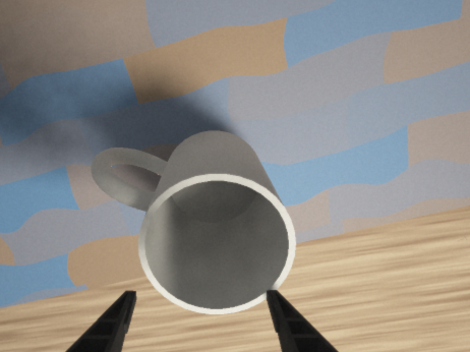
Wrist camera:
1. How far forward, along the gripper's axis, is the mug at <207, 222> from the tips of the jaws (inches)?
about 4.0 inches
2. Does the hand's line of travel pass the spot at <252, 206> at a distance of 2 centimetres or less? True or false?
false
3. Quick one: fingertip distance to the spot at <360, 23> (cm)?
about 19.0 centimetres
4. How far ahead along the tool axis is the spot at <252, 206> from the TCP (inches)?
about 3.8 inches
